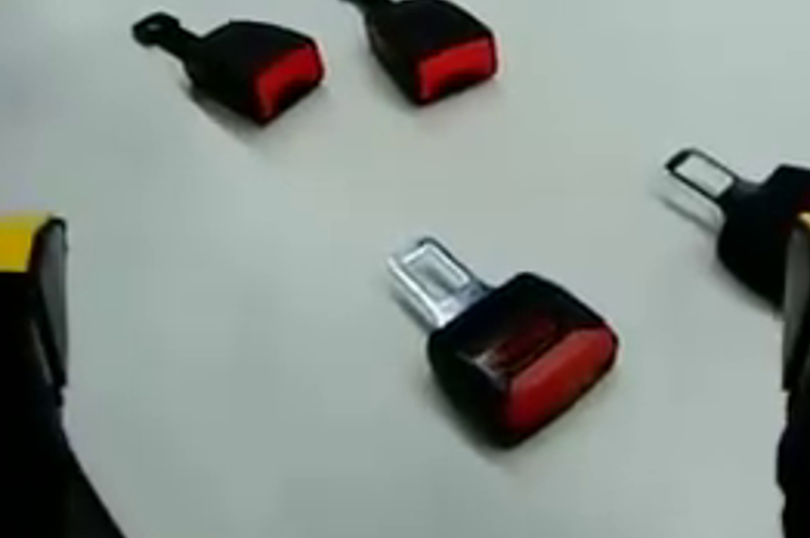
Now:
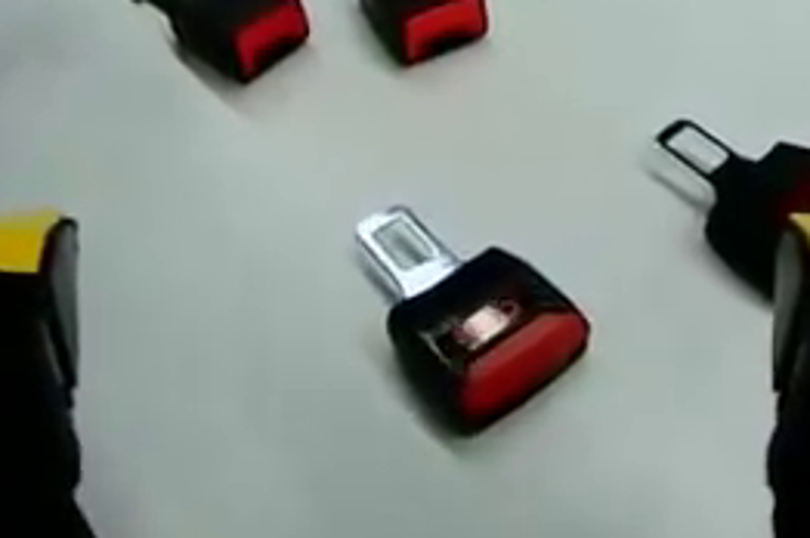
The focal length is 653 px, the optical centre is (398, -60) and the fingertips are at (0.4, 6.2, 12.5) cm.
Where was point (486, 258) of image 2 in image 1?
[518, 282]
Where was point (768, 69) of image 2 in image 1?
[763, 99]
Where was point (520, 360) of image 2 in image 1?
[557, 375]
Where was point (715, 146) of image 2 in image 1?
[721, 172]
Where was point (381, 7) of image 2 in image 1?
[393, 50]
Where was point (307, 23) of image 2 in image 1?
[322, 66]
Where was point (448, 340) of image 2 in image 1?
[489, 360]
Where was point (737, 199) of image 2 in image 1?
[744, 220]
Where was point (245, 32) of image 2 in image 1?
[262, 76]
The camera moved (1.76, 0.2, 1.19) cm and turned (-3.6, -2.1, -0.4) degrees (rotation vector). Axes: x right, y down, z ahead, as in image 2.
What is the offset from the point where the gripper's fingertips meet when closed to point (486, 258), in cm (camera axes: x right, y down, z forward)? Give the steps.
In image 1: (518, 282)
Lens distortion: significant, but it mostly cancels in the depth
With the camera's turn undone = (518, 282) rotated by (3.6, 2.1, 0.4) degrees = (537, 234)
Disparity in x = 537 − 486 = 51 px
Pixels from centre = 537 − 398 = 139 px
Depth = (focal length × move right − pixels from centre × move ahead) / disparity = (653 × 1.76 − 139 × 1.19) / 51 = (1149.28 − 165.41) / 51 = 983.87 / 51 = 19.3 cm
Right of the camera ≈ 2.9 cm
Down from the camera ≈ 10.3 cm
Offset = (right, down, depth) − fingertips = (2.9, 10.3, 19.3) − (0.4, 6.2, 12.5) = (2.5, 4.1, 6.8) cm
Between the fingers? no
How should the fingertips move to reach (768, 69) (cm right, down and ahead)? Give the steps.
In image 1: (763, 99)
Lens distortion: too large to triangulate
Depth by eye ≈ 27.7 cm
Right of the camera ≈ 18.0 cm
Down from the camera ≈ 6.3 cm
Offset = (right, down, depth) − fingertips = (18.0, 6.3, 27.7) − (0.4, 6.2, 12.5) = (17.6, 0.1, 15.2) cm
Between the fingers? no
